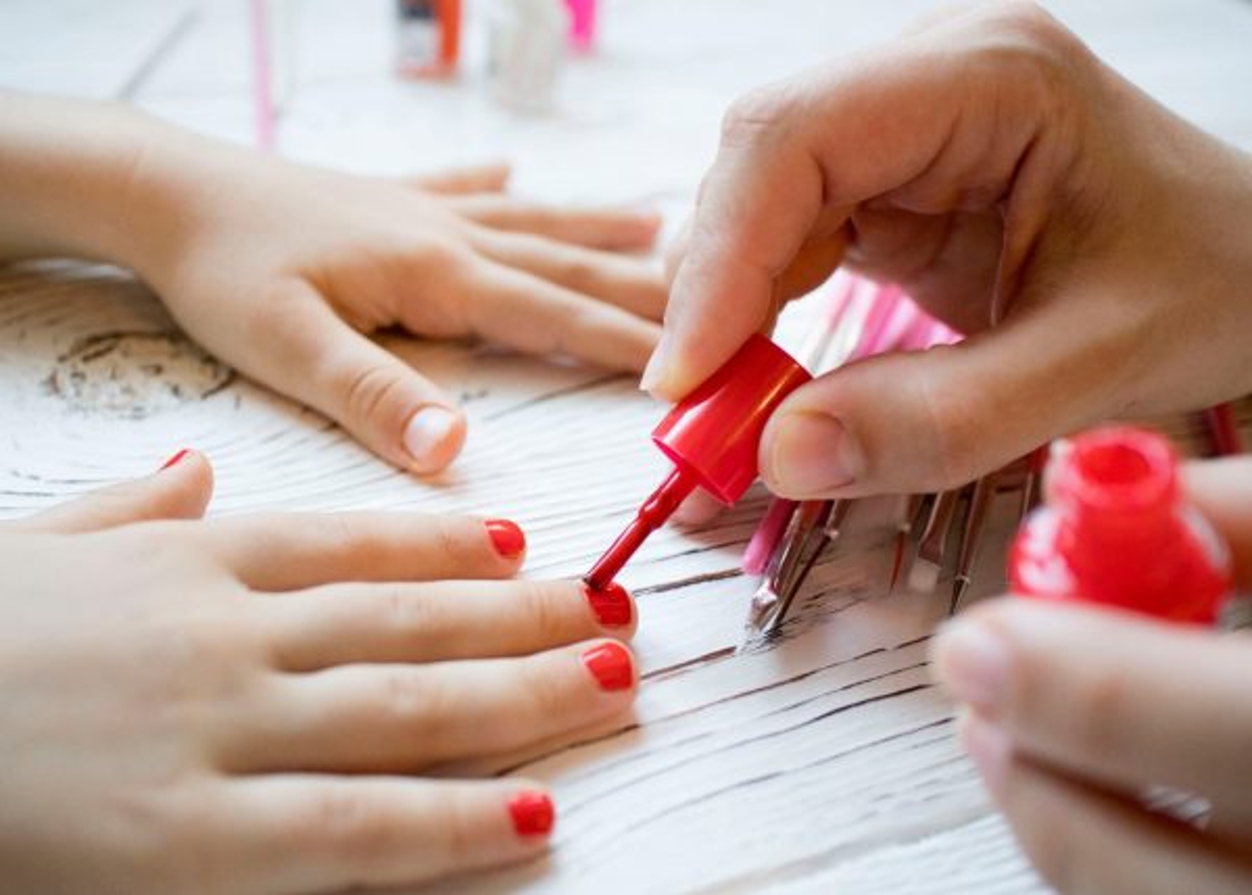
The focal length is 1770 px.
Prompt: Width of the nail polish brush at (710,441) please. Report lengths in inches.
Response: about 0.7in

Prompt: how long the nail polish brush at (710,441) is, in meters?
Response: about 0.047m

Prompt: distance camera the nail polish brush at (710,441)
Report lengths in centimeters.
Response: about 27.2cm

